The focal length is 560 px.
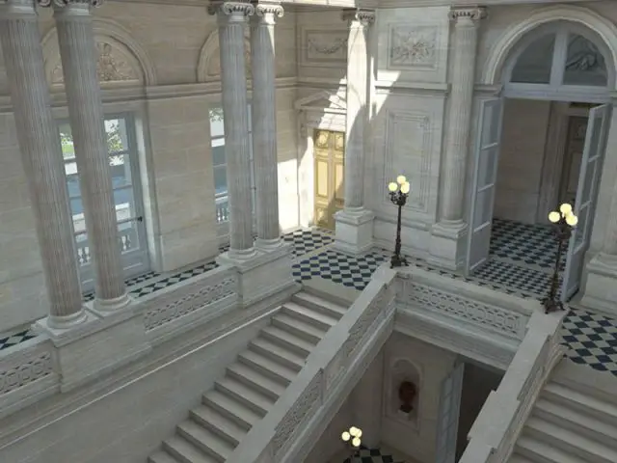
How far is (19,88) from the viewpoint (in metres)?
6.32

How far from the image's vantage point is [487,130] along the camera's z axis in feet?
32.7

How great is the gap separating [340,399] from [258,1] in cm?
620

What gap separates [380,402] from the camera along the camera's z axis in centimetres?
1145

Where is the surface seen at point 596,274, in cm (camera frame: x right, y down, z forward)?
(474, 71, 915)

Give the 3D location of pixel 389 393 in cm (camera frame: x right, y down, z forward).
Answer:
(165, 326, 1122)

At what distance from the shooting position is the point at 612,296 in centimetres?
907

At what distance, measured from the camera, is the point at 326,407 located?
8.19m

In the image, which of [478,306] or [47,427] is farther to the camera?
[478,306]

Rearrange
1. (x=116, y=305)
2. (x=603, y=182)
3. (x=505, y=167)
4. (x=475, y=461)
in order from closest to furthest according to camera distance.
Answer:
(x=475, y=461), (x=116, y=305), (x=603, y=182), (x=505, y=167)

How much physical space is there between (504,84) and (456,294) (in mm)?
4065

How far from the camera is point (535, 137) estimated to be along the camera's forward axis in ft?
45.4

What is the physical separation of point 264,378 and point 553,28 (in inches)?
293

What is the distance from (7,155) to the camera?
26.8ft

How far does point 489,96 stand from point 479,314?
401 cm

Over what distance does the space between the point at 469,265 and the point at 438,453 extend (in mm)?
3780

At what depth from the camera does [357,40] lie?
10766 millimetres

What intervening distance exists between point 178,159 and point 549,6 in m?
6.84

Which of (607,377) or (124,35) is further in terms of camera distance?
(124,35)

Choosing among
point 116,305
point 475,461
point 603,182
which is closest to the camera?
point 475,461

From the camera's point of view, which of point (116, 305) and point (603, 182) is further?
point (603, 182)

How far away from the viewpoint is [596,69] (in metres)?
9.15

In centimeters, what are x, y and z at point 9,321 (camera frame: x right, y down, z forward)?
(-468, 141, 868)
